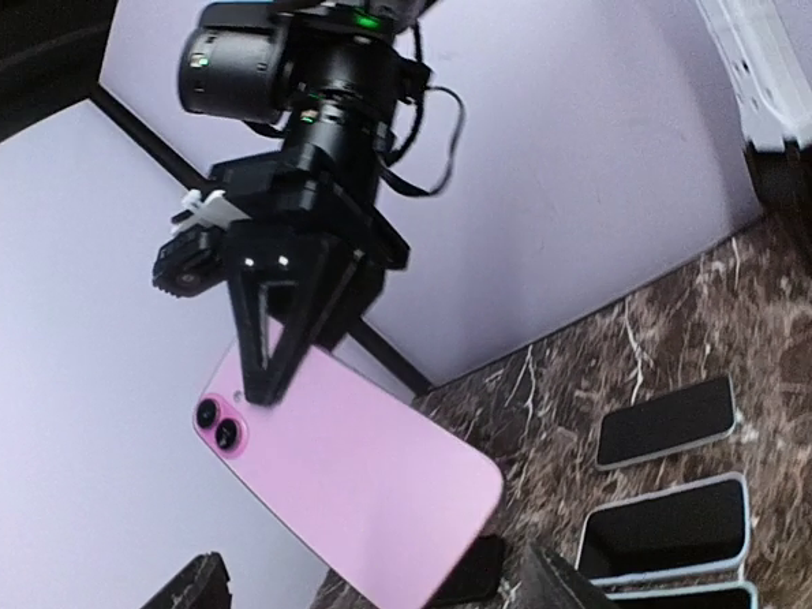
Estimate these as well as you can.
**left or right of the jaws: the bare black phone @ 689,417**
right

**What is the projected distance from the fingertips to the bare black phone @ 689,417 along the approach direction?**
22.5 cm

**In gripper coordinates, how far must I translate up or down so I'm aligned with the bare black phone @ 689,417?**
12.6 cm down

